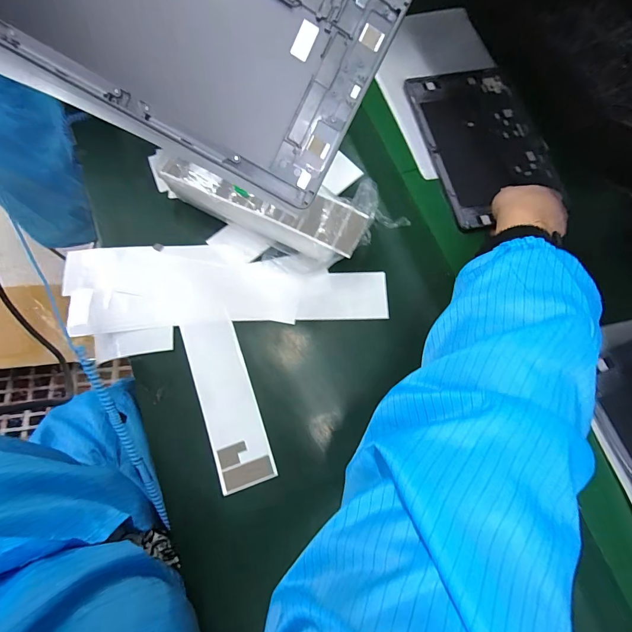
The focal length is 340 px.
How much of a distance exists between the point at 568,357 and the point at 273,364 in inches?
10.90

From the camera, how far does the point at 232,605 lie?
28.9 centimetres

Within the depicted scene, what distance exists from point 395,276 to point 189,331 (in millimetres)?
252

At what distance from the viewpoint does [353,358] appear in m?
0.389

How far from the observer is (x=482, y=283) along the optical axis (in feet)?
0.825

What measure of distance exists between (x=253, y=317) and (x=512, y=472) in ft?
0.991

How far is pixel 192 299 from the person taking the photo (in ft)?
1.315

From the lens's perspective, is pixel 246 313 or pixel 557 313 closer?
pixel 557 313

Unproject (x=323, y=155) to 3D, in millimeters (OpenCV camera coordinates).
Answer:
(5, -111, 235)

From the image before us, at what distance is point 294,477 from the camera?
34.7 centimetres

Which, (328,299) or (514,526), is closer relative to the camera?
(514,526)

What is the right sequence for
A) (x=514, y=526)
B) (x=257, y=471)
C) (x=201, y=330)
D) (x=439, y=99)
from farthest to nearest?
(x=439, y=99) → (x=201, y=330) → (x=257, y=471) → (x=514, y=526)

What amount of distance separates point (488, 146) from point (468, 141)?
32 millimetres

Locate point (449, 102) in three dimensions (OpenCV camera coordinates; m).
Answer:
(0.196, -0.313, 0.499)

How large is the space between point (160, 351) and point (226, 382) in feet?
0.266

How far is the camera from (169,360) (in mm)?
383

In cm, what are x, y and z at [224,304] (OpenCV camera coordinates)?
(-10.8, -1.4, 40.1)

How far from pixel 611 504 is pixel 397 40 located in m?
0.659

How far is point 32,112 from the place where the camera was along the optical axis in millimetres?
480

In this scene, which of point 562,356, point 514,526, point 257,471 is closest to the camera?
point 514,526

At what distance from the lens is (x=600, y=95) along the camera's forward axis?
0.494 m

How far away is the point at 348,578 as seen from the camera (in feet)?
0.477

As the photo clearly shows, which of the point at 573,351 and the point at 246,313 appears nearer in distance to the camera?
the point at 573,351
